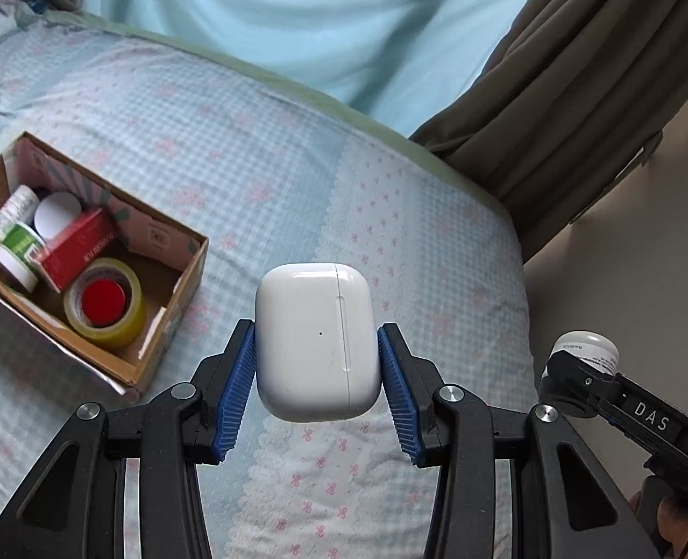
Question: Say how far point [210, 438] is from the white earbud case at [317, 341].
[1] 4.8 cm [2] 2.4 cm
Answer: 1

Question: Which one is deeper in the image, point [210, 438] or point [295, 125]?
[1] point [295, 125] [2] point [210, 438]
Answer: 1

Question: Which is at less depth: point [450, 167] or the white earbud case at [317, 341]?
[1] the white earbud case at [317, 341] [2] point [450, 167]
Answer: 1

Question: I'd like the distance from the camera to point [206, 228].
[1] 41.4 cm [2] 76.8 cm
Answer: 1

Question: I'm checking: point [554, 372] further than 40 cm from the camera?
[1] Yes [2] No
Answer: 2

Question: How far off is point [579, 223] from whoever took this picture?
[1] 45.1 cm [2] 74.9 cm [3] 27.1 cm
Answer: 2

